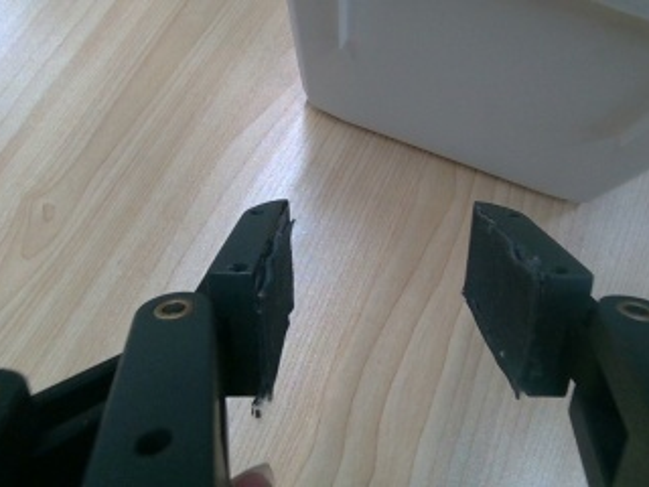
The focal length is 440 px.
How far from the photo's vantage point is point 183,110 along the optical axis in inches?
9.17

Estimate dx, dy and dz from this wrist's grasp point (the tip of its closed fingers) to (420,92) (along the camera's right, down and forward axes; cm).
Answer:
(2.7, -5.6, 6.7)

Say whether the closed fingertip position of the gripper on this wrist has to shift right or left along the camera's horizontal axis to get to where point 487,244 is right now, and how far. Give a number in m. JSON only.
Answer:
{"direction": "right", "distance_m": 0.025}

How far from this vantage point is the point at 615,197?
0.213m

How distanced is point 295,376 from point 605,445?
0.145m

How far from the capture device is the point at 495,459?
0.602ft

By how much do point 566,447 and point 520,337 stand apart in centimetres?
14.1

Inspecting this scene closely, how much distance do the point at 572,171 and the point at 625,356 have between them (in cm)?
14.2

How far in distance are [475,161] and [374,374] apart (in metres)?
0.110

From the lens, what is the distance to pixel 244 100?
9.21 inches

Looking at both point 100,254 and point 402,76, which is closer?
point 402,76

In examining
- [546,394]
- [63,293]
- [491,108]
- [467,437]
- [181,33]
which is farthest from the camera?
[181,33]

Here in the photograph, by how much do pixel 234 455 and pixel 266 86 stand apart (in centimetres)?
17.9

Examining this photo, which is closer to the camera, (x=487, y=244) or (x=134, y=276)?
(x=487, y=244)

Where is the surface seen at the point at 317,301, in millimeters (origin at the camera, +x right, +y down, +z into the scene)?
(-3, 27, 204)

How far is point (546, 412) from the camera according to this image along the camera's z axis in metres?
0.187

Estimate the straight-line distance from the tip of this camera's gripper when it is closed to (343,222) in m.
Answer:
0.107

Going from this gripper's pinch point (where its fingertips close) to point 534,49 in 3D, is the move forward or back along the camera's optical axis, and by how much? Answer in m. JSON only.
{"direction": "forward", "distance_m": 0.023}

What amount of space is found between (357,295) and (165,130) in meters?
0.129

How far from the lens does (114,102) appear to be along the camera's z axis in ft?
0.772

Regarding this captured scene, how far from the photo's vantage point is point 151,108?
0.234 meters

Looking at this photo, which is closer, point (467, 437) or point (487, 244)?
point (487, 244)

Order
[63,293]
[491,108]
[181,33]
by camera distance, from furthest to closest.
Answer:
[181,33], [63,293], [491,108]

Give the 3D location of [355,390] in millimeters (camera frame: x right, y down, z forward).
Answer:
(14, 65, 193)

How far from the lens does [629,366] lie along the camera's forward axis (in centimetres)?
5.9

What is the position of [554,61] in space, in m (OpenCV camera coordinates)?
(0.071, -0.056, 0.131)

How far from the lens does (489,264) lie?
0.097 meters
